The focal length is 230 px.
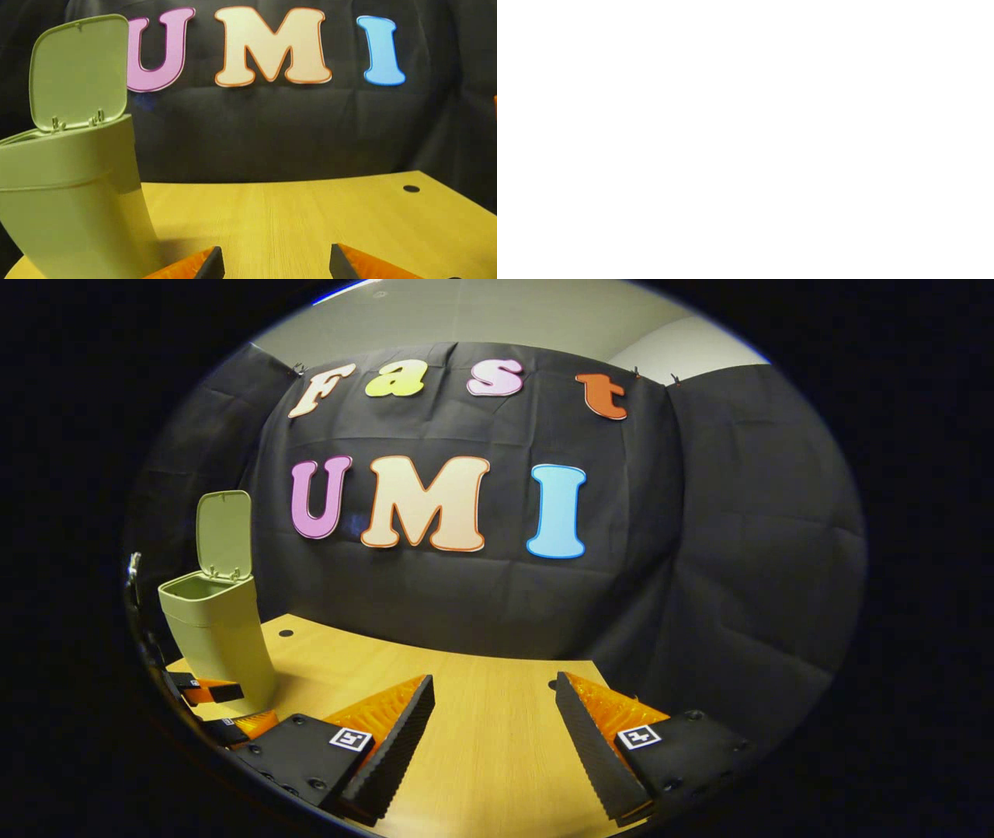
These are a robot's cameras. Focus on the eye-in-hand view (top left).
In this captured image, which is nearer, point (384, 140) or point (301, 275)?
point (301, 275)

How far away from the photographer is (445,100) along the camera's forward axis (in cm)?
58.9

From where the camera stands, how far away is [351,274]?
9.3 centimetres

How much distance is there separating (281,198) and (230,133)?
10.88 inches

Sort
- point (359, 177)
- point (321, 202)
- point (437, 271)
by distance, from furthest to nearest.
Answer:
1. point (359, 177)
2. point (321, 202)
3. point (437, 271)

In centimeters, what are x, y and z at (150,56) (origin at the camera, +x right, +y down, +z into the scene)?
(-33.8, -31.7, 66.3)

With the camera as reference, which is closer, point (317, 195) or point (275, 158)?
point (317, 195)

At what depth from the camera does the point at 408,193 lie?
54.8 centimetres

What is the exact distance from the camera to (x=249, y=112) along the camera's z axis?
2.251 ft

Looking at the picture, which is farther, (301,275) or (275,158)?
(275,158)

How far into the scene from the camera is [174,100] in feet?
2.29

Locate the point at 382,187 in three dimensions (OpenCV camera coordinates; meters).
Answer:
(0.422, 0.172, 0.613)

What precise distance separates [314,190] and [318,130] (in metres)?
0.21

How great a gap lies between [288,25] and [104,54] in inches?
20.90

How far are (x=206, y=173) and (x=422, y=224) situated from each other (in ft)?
2.22

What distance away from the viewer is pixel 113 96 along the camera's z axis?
32.3cm

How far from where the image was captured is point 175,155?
75.0cm

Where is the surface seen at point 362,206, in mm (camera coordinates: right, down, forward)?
(297, 201, 520)

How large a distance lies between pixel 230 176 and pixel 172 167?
21.3 centimetres

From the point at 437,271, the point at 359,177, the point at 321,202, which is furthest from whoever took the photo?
the point at 359,177

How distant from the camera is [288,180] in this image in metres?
0.75

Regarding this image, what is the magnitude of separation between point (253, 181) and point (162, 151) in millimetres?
339

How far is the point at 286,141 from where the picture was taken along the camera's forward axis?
705mm
